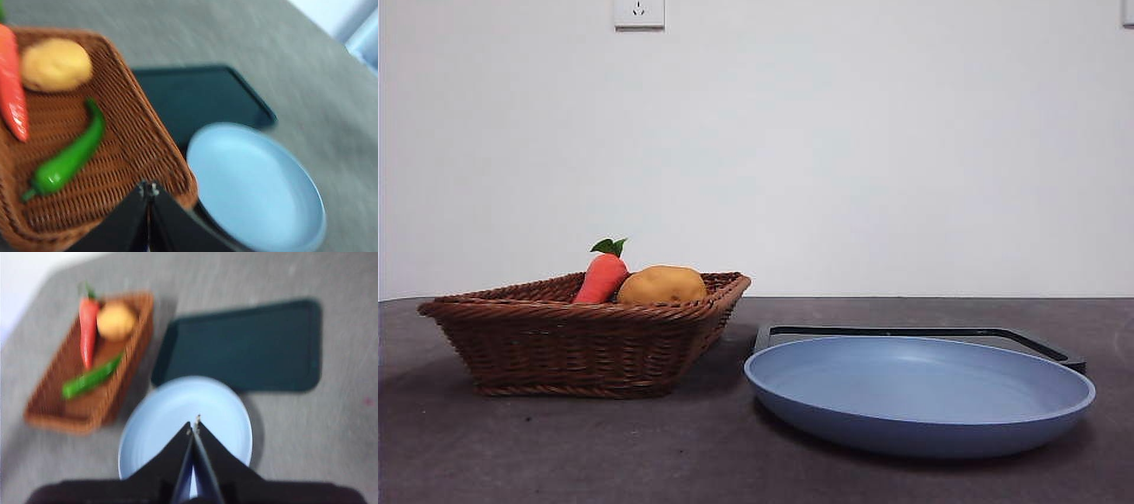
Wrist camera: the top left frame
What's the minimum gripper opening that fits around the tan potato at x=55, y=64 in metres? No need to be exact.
0.08

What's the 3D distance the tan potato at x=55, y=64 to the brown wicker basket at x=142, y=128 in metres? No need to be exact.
0.13

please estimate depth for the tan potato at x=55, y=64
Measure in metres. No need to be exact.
0.42

